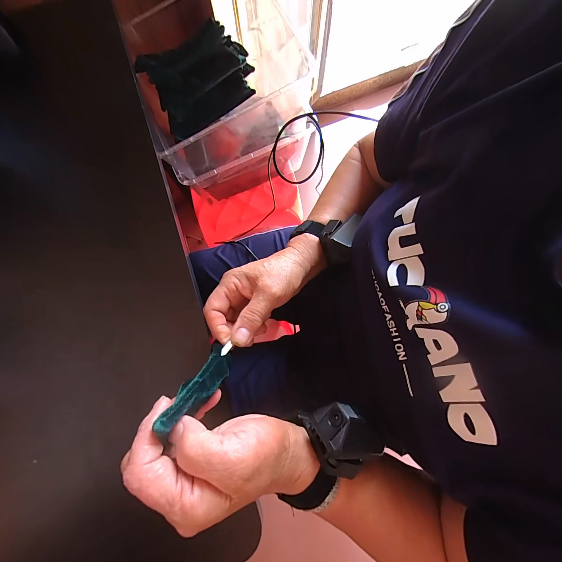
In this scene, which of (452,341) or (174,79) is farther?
(174,79)

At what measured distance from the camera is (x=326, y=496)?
20.1cm

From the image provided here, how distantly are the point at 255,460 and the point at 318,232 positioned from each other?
230mm

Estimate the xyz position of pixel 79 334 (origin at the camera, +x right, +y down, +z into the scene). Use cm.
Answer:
(-39.3, 10.4, 51.5)

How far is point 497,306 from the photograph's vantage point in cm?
15.0

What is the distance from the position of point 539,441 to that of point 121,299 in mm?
641

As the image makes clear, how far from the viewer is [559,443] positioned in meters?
0.132

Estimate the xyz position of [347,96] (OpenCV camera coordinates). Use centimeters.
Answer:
(30.7, -85.7, 122.6)

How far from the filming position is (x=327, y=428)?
0.188 m

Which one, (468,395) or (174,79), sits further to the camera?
(174,79)

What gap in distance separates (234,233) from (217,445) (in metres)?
0.553

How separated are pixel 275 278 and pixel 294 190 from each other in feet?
1.446

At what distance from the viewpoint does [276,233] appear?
0.500 m

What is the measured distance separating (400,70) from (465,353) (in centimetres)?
146.9

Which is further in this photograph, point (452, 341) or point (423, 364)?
point (423, 364)

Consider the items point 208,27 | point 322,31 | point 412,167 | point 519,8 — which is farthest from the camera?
point 322,31

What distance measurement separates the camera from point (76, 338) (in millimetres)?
512

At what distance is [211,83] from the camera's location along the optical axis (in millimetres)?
538

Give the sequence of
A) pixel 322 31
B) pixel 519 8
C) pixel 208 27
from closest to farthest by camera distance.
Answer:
pixel 519 8
pixel 208 27
pixel 322 31

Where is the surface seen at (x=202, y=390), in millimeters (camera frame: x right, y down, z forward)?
(-56, 78, 188)

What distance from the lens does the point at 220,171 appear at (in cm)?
51.3

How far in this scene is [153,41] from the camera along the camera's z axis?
575 mm

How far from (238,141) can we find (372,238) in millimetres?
481
